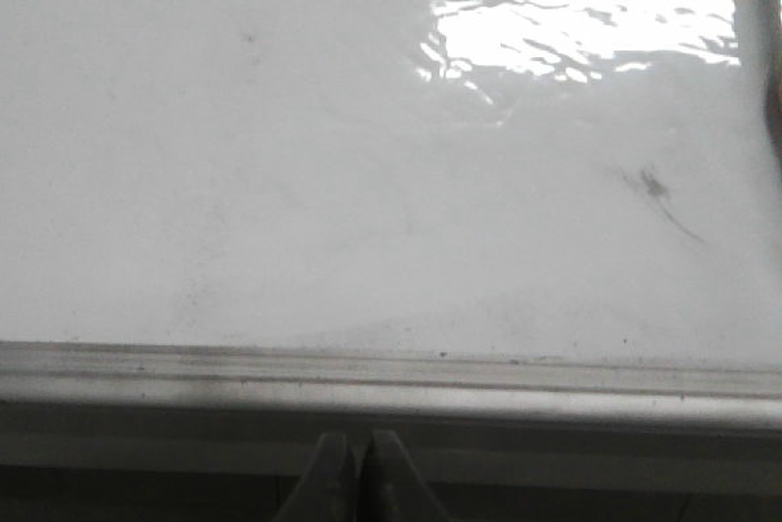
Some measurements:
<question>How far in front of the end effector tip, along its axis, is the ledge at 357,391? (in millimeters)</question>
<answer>89mm</answer>
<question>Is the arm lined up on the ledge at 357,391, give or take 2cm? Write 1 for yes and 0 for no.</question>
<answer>0</answer>
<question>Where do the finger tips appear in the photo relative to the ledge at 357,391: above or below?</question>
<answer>below</answer>
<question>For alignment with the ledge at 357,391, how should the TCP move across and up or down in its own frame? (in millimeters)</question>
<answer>2mm to the right and 32mm down</answer>
